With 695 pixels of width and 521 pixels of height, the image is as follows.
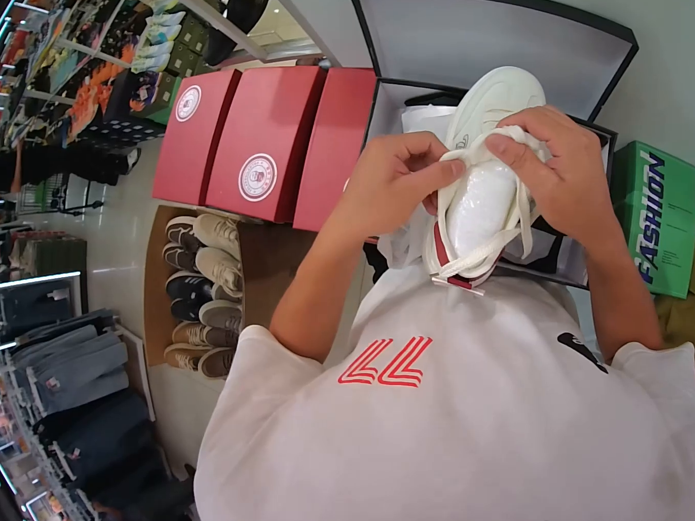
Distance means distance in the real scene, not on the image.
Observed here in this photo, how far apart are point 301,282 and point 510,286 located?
0.24 meters

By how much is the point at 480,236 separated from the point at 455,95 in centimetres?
21.6

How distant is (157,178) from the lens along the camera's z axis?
0.71 m

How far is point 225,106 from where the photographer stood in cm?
63.2

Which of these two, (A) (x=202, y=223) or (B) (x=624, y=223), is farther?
(A) (x=202, y=223)

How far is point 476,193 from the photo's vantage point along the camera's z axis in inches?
10.24

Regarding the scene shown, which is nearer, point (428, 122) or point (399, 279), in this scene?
point (428, 122)

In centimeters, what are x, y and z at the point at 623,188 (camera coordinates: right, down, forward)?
(59.6, -17.1, 48.3)

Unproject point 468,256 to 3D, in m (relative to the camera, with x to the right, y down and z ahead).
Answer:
(0.099, -0.003, 0.246)

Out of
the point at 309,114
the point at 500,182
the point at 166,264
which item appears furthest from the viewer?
the point at 166,264

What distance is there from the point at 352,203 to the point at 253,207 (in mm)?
404

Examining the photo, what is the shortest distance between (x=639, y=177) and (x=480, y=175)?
52.0 centimetres

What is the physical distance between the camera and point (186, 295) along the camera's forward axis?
120.2 centimetres

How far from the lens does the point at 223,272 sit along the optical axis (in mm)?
977

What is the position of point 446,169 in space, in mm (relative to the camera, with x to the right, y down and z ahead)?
(83, -79, 254)

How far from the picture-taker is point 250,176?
61.8cm

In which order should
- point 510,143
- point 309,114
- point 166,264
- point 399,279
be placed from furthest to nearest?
point 166,264, point 309,114, point 399,279, point 510,143

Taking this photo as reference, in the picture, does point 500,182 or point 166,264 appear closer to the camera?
point 500,182

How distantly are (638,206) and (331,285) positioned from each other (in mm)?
632

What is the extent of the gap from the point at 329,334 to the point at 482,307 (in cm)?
17.5

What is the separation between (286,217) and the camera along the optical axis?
24.79 inches

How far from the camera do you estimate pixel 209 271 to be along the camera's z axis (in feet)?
3.35

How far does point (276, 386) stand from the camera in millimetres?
305
